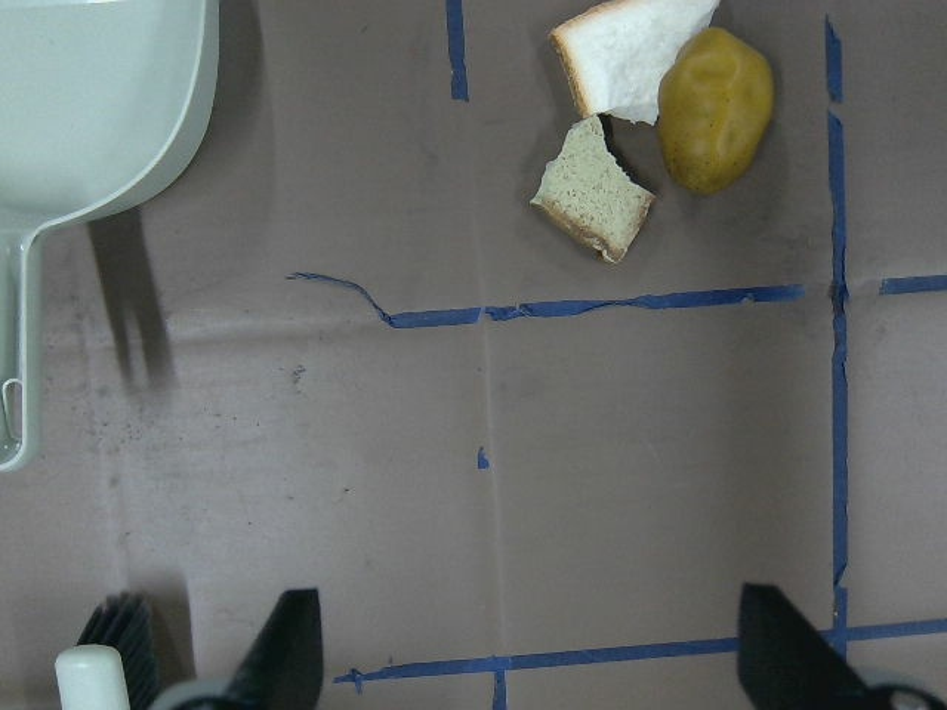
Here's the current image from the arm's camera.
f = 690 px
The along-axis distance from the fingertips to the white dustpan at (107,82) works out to 28.6 cm.
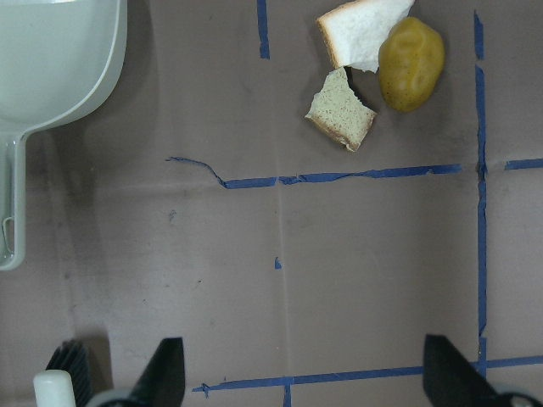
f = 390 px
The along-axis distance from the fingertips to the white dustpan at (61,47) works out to 28.8 cm.
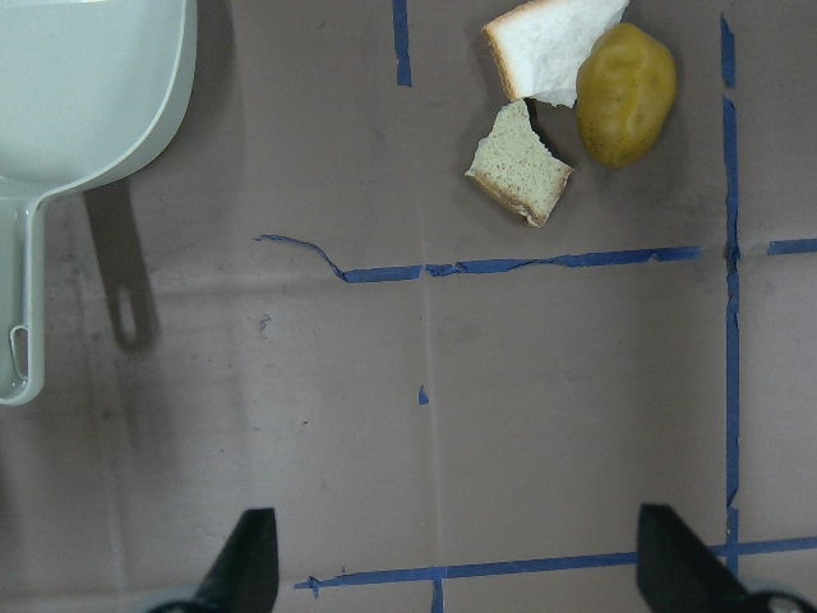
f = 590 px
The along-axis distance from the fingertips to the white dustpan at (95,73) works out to 28.7 cm.
